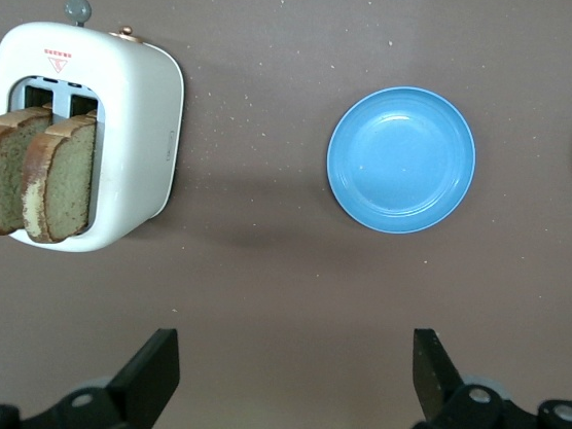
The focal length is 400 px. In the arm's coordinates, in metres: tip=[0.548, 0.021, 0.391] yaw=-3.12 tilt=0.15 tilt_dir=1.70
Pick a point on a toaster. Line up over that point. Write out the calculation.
Toaster: at (79, 69)
Where the gripper would land: (309, 162)
Error right in the image ≈ -0.205 m
Error up in the image ≈ 0.121 m
Image right, in the arm's axes = (cos(yaw), sin(yaw)) = (cos(-3.12), sin(-3.12)) = (-1.000, -0.022)
Image up, in the arm's axes = (-sin(yaw), cos(yaw)) = (0.022, -1.000)
Move = error right × image right + error up × image up = -0.205 × (-1.000, -0.022) + 0.121 × (0.022, -1.000) = (0.208, -0.116) m
New position = tip + move = (0.548, 0.021) + (0.208, -0.116) = (0.756, -0.095) m
Distance to move = √(0.208² + (-0.116)²) = 0.238 m
Lined up before the move (within 0.02 m)? 0.238 ≥ 0.02, so no
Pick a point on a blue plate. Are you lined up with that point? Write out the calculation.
Blue plate: at (402, 145)
Where the gripper would land: (309, 162)
Error right in the image ≈ 0.128 m
Error up in the image ≈ 0.022 m
Image right, in the arm's axes = (cos(yaw), sin(yaw)) = (cos(-3.12), sin(-3.12)) = (-1.000, -0.022)
Image up, in the arm's axes = (-sin(yaw), cos(yaw)) = (0.022, -1.000)
Move = error right × image right + error up × image up = 0.128 × (-1.000, -0.022) + 0.022 × (0.022, -1.000) = (-0.128, -0.025) m
New position = tip + move = (0.548, 0.021) + (-0.128, -0.025) = (0.420, -0.004) m
Distance to move = √((-0.128)² + (-0.025)²) = 0.130 m
Lined up (within 0.02 m)? 0.130 ≥ 0.02, so no
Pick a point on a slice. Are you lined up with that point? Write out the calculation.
Slice: at (13, 130)
Where the gripper would land: (309, 162)
Error right in the image ≈ -0.244 m
Error up in the image ≈ 0.071 m
Image right, in the arm's axes = (cos(yaw), sin(yaw)) = (cos(-3.12), sin(-3.12)) = (-1.000, -0.022)
Image up, in the arm's axes = (-sin(yaw), cos(yaw)) = (0.022, -1.000)
Move = error right × image right + error up × image up = -0.244 × (-1.000, -0.022) + 0.071 × (0.022, -1.000) = (0.246, -0.066) m
New position = tip + move = (0.548, 0.021) + (0.246, -0.066) = (0.794, -0.045) m
Distance to move = √(0.246² + (-0.066)²) = 0.255 m
Lined up (within 0.02 m)? 0.255 ≥ 0.02, so no
